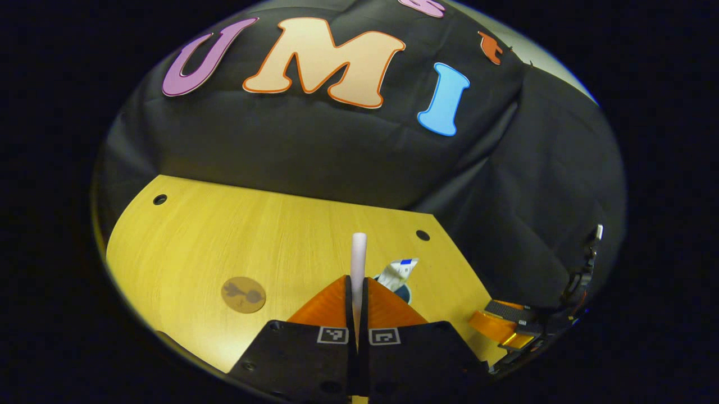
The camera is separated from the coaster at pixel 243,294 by 23.3 centimetres.
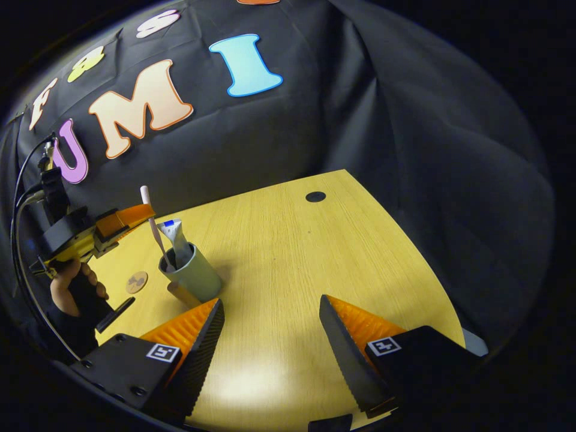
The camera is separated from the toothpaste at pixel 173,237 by 26.5 centimetres.
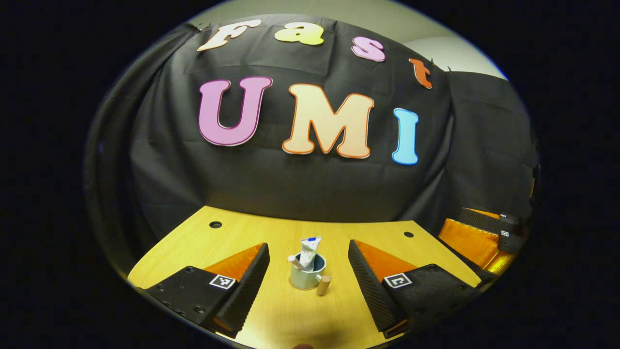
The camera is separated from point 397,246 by 49.5 centimetres.
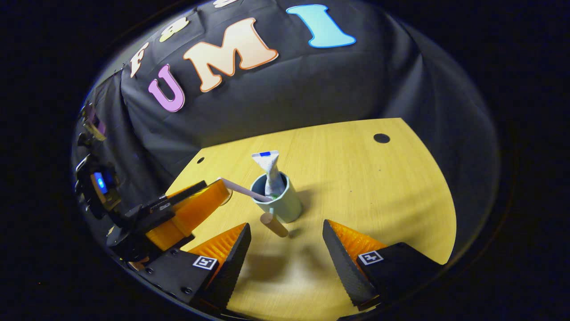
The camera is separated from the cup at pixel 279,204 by 23.0 centimetres.
